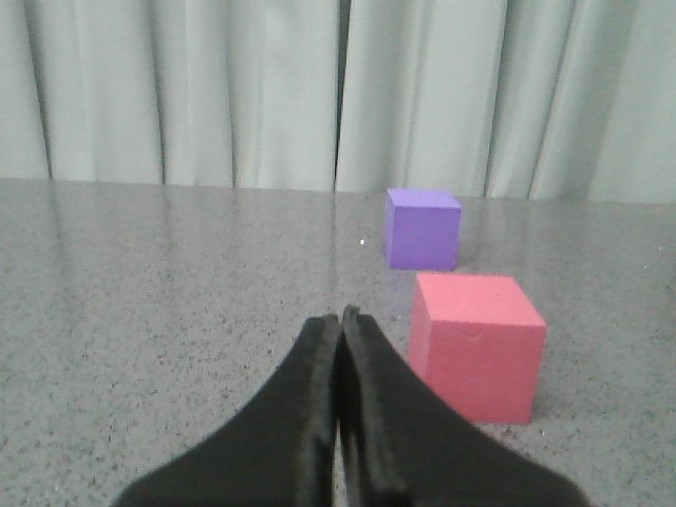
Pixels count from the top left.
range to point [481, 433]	0.072 metres
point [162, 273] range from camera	0.448 metres
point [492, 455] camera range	0.066 metres
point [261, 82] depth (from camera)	0.684 metres
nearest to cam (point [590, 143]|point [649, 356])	point [649, 356]
